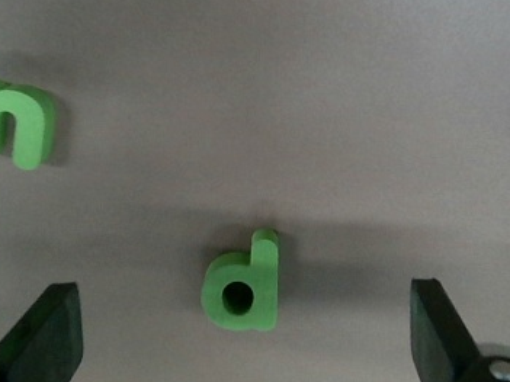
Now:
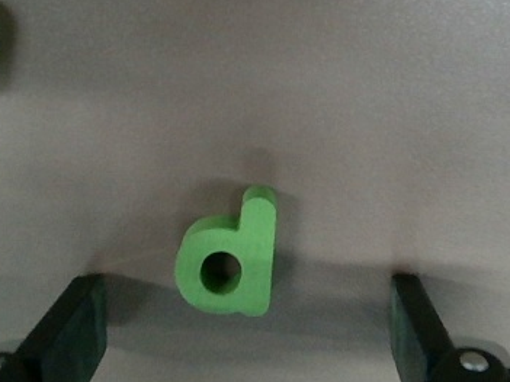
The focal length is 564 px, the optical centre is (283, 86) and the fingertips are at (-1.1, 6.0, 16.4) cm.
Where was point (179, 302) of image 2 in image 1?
[206, 325]
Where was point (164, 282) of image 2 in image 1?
[193, 308]
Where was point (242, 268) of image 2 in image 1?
[254, 293]
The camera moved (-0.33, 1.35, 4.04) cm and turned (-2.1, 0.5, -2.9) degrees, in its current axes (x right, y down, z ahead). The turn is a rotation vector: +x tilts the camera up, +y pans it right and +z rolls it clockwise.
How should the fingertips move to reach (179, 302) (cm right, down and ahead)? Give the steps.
Same point in image 1: (206, 325)
Lens distortion: small
Without the rotation = (206, 325) rotated by (2.1, -0.5, 2.9) degrees = (191, 297)
Shift in x = 191 - 179 = 12 px
Pixels from centre = 191 - 283 = -92 px
Depth = (focal length * move right - pixels from centre * move ahead) / shift = (564 * (-0.33) - (-92) * 4.04) / 12 = (-186.12 - (-371.68)) / 12 = 185.56 / 12 = 15.5 cm
Right of the camera = (x - centre x) * depth / focal length = (179 - 283) * 15.5 / 564 = -2.9 cm
Down from the camera = (y - centre y) * depth / focal length = (302 - 86) * 15.5 / 564 = 5.9 cm
From the fingertips = (right, down, depth) - fingertips = (-2.9, 5.9, 15.5) - (-1.1, 6.0, 16.4) = (-1.8, -0.1, -0.9) cm
If I closed now, would that point be between the fingertips? yes
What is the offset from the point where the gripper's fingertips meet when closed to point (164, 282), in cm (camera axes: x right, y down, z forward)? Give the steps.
Same point in image 1: (193, 308)
Lens distortion: small
Without the rotation = (193, 308) rotated by (2.1, -0.5, 2.9) degrees = (179, 280)
Shift in x = 179 - 164 = 15 px
Pixels from centre = 179 - 283 = -104 px
Depth = (focal length * move right - pixels from centre * move ahead) / shift = (564 * (-0.33) - (-104) * 4.04) / 15 = (-186.12 - (-420.16)) / 15 = 234.04 / 15 = 15.6 cm
Right of the camera = (x - centre x) * depth / focal length = (164 - 283) * 15.6 / 564 = -3.3 cm
Down from the camera = (y - centre y) * depth / focal length = (282 - 86) * 15.6 / 564 = 5.4 cm
From the fingertips = (right, down, depth) - fingertips = (-3.3, 5.4, 15.6) - (-1.1, 6.0, 16.4) = (-2.2, -0.6, -0.8) cm
If I closed now, would that point be between the fingertips? maybe
